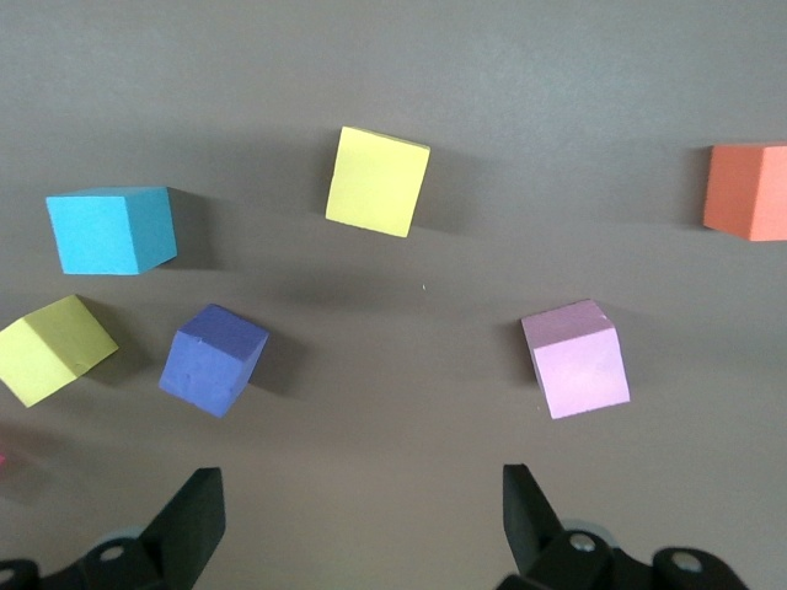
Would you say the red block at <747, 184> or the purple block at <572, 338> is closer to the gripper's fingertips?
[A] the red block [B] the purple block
B

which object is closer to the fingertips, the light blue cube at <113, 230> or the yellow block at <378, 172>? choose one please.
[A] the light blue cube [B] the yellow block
B

